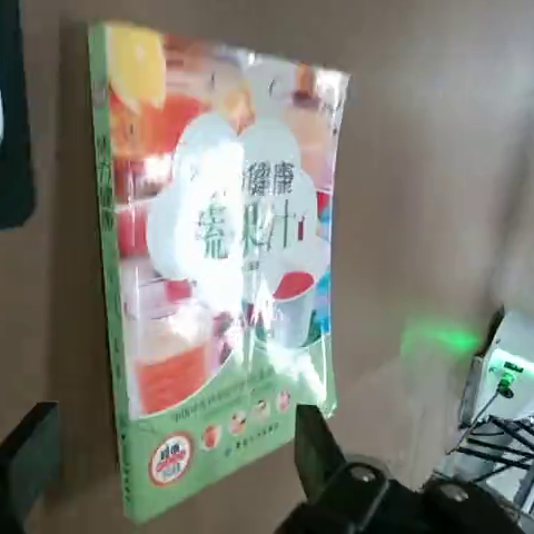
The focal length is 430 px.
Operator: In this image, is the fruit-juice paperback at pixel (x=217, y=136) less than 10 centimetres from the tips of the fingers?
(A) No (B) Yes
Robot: A
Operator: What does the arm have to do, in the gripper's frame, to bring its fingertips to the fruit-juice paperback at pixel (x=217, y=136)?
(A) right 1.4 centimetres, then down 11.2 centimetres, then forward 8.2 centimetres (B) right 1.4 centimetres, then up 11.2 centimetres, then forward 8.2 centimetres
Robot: B
